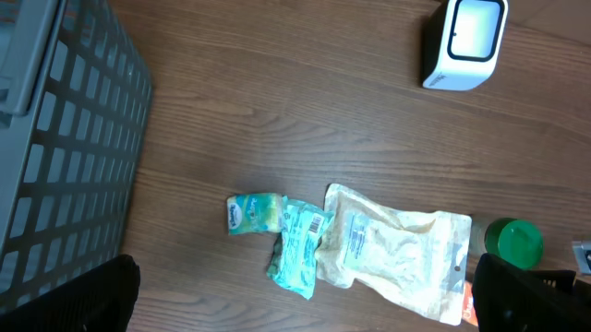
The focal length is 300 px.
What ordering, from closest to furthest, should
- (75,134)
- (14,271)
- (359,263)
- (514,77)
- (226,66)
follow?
(14,271) → (75,134) → (359,263) → (226,66) → (514,77)

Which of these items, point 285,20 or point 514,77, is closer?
point 285,20

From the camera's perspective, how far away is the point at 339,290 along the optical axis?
1.477ft

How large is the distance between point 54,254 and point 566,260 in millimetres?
700

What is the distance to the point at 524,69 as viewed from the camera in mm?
503

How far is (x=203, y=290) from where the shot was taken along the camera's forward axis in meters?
0.431

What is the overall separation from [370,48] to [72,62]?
15.64 inches

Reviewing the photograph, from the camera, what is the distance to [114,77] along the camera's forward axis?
309 millimetres

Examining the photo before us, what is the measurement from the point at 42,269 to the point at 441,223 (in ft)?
1.565

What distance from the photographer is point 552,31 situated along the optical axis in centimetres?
51.3

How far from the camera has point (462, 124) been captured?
48.5 cm

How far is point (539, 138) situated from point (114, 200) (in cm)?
65.1

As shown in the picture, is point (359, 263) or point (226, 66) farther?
point (226, 66)

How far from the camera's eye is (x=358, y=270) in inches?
16.46

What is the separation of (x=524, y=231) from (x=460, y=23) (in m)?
0.295

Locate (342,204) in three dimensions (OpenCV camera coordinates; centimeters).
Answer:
(6.6, 5.5, 44.5)

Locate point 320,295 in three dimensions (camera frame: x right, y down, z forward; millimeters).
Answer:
(35, 193, 447)

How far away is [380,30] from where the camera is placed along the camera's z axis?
481mm

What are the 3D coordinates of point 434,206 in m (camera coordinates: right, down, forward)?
(0.217, 0.062, 0.472)

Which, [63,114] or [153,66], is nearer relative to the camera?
[63,114]

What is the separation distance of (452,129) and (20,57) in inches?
20.41

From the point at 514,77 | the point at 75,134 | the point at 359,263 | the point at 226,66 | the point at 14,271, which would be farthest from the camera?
the point at 514,77

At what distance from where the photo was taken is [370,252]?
42.4 cm
